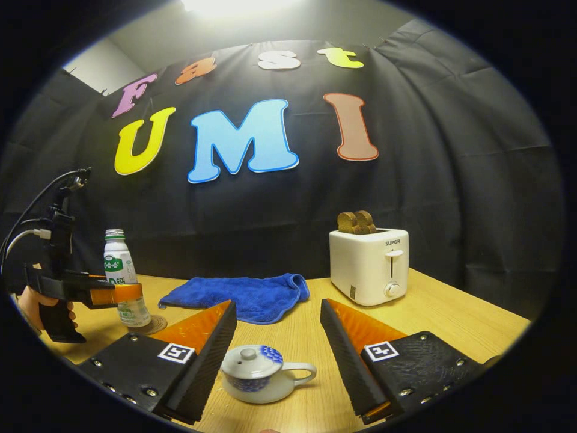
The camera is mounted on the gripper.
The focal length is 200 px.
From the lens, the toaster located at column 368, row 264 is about 31.3 centimetres away.
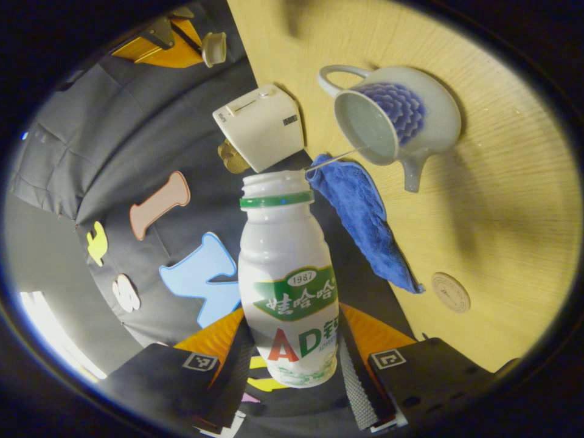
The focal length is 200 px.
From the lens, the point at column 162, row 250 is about 59.9 centimetres away.
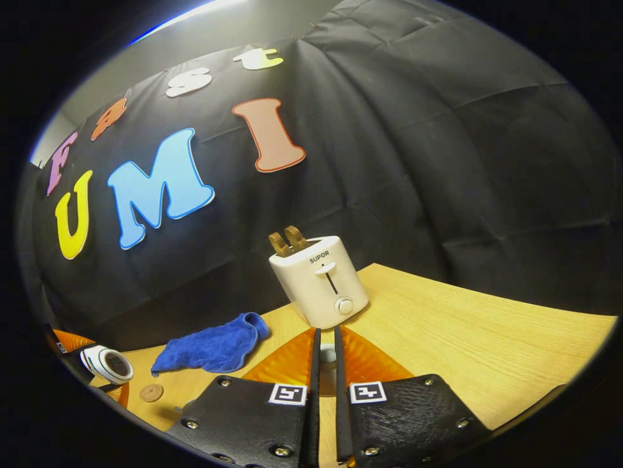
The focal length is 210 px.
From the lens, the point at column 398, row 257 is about 56.5 centimetres away.
